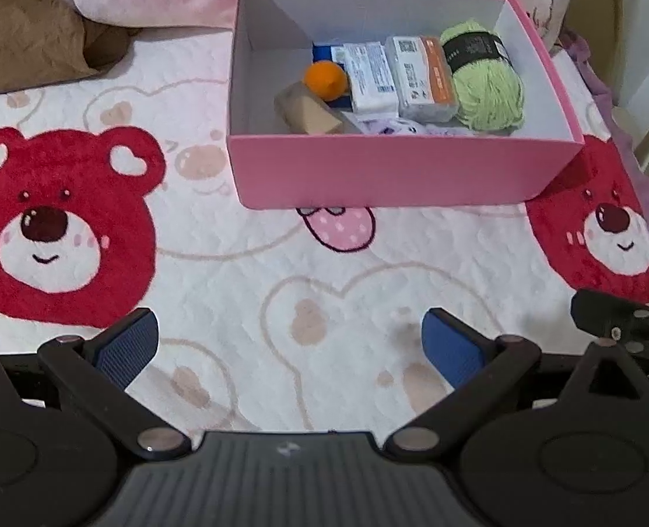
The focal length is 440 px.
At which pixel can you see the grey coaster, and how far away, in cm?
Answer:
The camera can't see the grey coaster from here.
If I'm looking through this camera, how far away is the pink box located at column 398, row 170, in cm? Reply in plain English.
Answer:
The image puts the pink box located at column 398, row 170 at a depth of 32.6cm.
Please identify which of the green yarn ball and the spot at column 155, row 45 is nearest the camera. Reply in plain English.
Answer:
In this photo, of the green yarn ball and the spot at column 155, row 45, the one closer to the camera is the green yarn ball.
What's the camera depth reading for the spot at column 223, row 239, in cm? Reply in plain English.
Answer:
Measured from the camera, the spot at column 223, row 239 is 36.2cm away.
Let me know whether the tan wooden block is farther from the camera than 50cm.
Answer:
No
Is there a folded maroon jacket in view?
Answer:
No
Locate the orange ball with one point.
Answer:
column 325, row 81
